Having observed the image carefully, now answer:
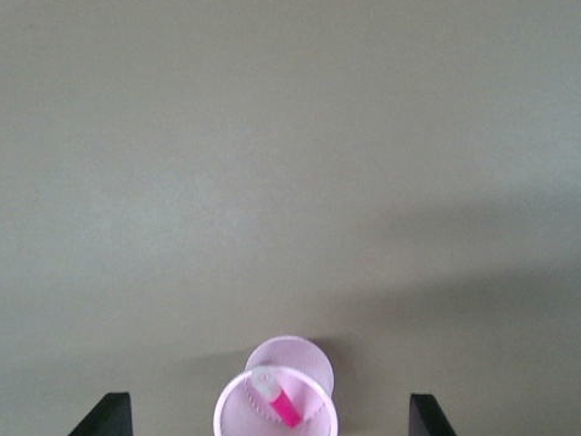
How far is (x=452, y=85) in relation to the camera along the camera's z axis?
411 mm

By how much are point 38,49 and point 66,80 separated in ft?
0.13

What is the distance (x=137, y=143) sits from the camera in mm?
437

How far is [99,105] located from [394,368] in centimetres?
36.0

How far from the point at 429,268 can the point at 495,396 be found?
13.0 cm

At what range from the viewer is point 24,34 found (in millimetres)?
446

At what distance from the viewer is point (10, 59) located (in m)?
0.45

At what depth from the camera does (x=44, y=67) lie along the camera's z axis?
44.5cm

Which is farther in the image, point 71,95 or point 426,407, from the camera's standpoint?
point 71,95

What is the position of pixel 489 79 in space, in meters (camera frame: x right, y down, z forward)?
(0.171, -0.119, 0.408)

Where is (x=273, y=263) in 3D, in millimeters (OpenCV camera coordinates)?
(-15, 42, 426)

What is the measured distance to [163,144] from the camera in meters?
0.43

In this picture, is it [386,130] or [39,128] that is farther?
[39,128]

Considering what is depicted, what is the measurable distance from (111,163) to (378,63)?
25.7cm

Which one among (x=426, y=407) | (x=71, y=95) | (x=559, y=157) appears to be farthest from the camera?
(x=71, y=95)

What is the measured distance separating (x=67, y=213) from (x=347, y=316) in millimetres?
276

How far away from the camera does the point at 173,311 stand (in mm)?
435

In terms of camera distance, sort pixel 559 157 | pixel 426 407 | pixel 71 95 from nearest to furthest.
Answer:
pixel 426 407
pixel 559 157
pixel 71 95

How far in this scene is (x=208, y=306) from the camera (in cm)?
43.2

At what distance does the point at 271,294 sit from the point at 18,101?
29.5cm

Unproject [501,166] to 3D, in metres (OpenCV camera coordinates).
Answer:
(0.183, -0.045, 0.407)

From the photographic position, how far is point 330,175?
1.382 feet

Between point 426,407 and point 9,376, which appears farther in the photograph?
point 9,376
